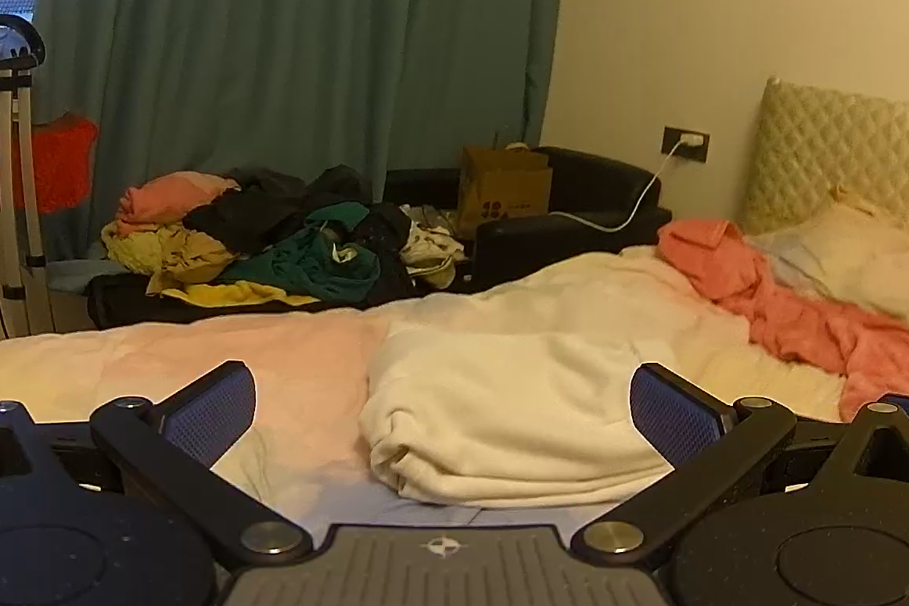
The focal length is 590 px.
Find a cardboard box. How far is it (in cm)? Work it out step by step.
Location: (506, 184)
Edge pixels: (458, 191), (550, 191)
Apparent size = 550 - 458 = 92 px
Actual size ~ 30.8 cm
Depth = focal length * actual size / apparent size = 590 * 30.8 / 92 = 197.5 cm
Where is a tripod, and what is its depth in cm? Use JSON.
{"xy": [1, 168], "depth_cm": 94.5}
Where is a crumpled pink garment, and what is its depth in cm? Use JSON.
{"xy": [804, 306], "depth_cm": 100.8}
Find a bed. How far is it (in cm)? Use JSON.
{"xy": [48, 387], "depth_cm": 56.5}
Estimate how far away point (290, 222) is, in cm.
150.7
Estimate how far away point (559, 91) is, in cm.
214.3
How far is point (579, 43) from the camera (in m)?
2.047
